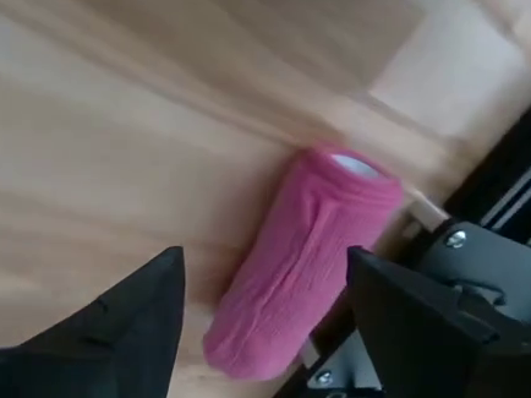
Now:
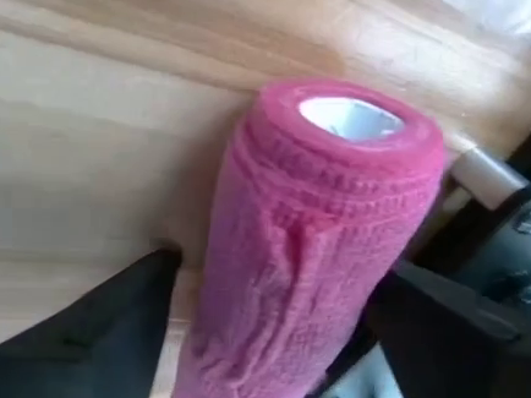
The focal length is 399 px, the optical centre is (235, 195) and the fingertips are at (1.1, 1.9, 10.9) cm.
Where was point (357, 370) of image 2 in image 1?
[342, 350]
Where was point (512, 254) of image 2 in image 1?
[444, 262]
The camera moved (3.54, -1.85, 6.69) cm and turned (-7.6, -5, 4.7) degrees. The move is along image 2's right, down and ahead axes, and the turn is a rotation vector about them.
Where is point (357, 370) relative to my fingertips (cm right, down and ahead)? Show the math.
Match in image 1: (342, 350)
Lens distortion: small
With the camera's turn undone = (342, 350) rotated by (7.6, 5, -4.7) degrees = (385, 285)
Parallax in y = 285 - 370 = -85 px
Pixels from centre = 285 - 195 = 90 px
Depth = (focal length * move down - pixels from centre * move ahead) / parallax = (399 * (-1.85) - 90 * 6.69) / (-85) = (-738.15 - 602.1) / (-85) = -1340.25 / (-85) = 15.8 cm
Right of the camera = (x - centre x) * depth / focal length = (357 - 235) * 15.8 / 399 = 4.8 cm
Down from the camera = (y - centre y) * depth / focal length = (370 - 195) * 15.8 / 399 = 6.9 cm
From the fingertips = (right, down, depth) - fingertips = (4.8, 6.9, 15.8) - (1.1, 1.9, 10.9) = (3.7, 5.0, 4.9) cm
Between the fingers? no
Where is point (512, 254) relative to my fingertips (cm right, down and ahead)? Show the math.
Match in image 1: (444, 262)
Lens distortion: small
With the camera's turn undone = (444, 262) rotated by (7.6, 5, -4.7) degrees = (491, 191)
Parallax in y = 191 - 254 = -63 px
Pixels from centre = 191 - 195 = -4 px
Depth = (focal length * move down - pixels from centre * move ahead) / parallax = (399 * (-1.85) - (-4) * 6.69) / (-63) = (-738.15 - (-26.76)) / (-63) = -711.39 / (-63) = 11.3 cm
Right of the camera = (x - centre x) * depth / focal length = (512 - 235) * 11.3 / 399 = 7.8 cm
Down from the camera = (y - centre y) * depth / focal length = (254 - 195) * 11.3 / 399 = 1.7 cm
From the fingertips = (right, down, depth) - fingertips = (7.8, 1.7, 11.3) - (1.1, 1.9, 10.9) = (6.7, -0.2, 0.4) cm
Between the fingers? no
